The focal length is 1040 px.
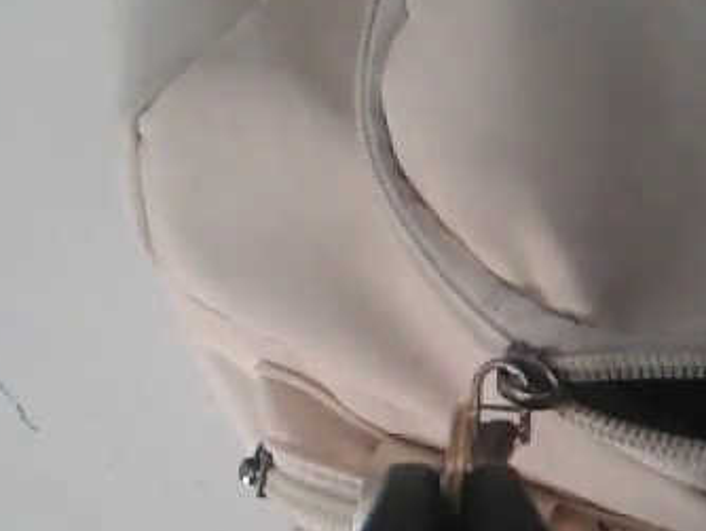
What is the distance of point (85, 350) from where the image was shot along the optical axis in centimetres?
43.3

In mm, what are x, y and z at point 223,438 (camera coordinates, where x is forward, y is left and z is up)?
(403, 49, -66)

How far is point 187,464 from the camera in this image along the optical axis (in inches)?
15.86

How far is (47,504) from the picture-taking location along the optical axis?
0.41 m

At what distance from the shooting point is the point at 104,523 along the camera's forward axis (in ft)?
1.32

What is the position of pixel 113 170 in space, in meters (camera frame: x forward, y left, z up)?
(0.461, 0.103, 0.041)

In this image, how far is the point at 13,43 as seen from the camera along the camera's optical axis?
49.9cm

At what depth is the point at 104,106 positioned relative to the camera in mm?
473

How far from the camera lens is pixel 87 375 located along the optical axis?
429 millimetres

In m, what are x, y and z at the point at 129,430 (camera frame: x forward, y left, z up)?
(0.415, 0.086, -0.064)

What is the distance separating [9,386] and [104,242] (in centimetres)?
6.9

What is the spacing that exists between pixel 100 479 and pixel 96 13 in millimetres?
216

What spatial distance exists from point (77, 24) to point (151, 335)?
0.16m

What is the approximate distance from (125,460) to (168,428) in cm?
2.0

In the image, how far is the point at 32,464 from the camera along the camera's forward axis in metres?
0.42

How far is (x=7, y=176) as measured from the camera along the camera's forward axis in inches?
18.66

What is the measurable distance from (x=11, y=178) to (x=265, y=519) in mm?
196
